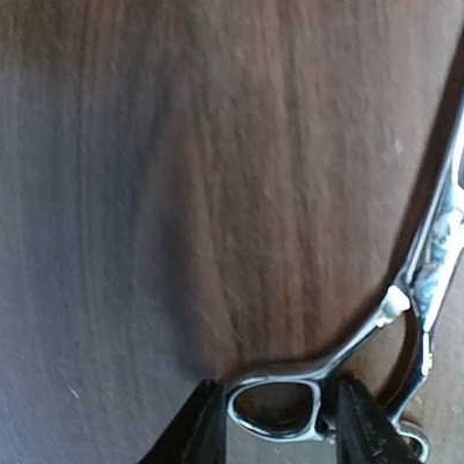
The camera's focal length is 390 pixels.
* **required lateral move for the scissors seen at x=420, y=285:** Right
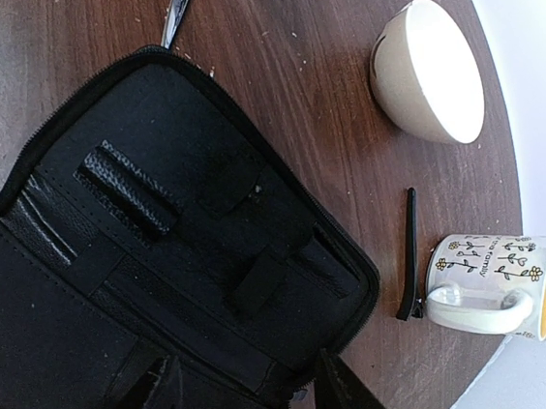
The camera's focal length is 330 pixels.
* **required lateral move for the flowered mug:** Right
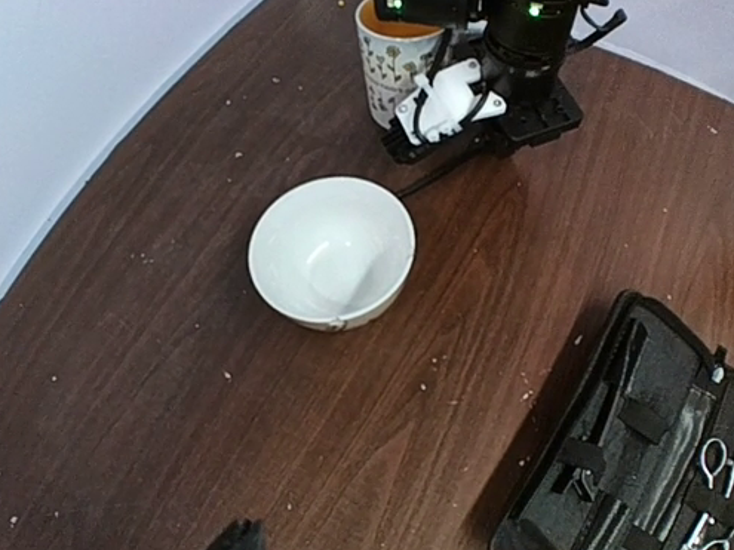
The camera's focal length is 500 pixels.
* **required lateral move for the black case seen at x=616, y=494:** Right
